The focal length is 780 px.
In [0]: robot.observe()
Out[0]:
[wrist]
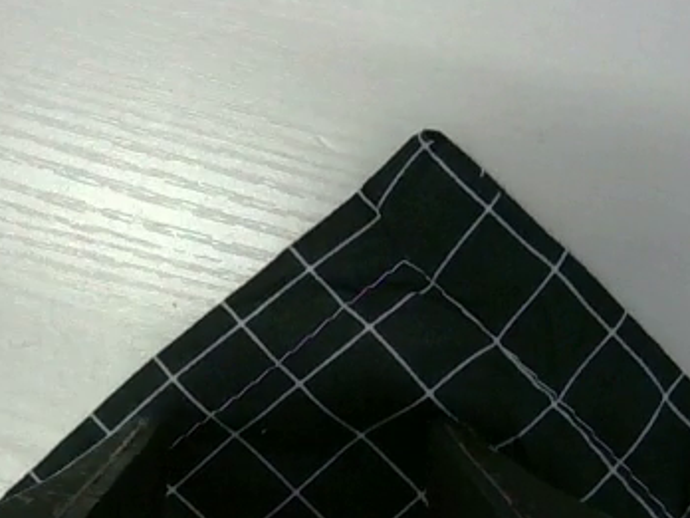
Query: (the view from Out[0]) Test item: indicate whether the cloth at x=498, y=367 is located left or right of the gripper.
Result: right
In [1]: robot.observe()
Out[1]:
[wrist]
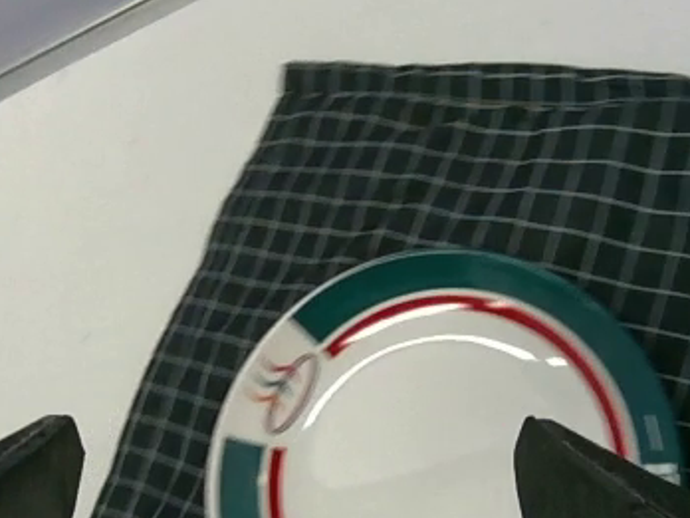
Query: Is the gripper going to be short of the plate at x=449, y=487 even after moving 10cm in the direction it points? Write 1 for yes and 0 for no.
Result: 0
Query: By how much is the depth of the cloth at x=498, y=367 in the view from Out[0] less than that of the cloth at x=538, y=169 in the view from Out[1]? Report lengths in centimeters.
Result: 21.9cm
